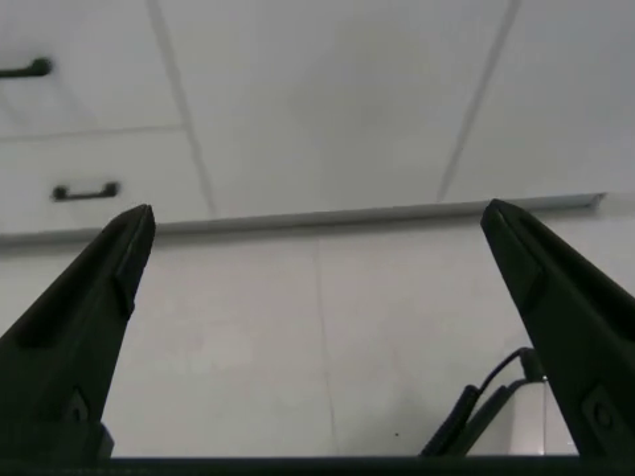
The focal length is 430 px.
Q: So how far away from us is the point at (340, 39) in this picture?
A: 516 millimeters
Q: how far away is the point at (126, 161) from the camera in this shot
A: 631 millimeters
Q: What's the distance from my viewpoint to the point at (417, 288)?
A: 800 millimeters
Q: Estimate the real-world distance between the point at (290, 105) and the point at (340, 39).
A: 107 millimeters
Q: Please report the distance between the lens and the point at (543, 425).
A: 462 millimeters
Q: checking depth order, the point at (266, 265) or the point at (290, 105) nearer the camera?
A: The point at (290, 105)
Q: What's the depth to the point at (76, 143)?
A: 594 millimeters
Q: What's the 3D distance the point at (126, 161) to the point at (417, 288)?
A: 534 millimeters
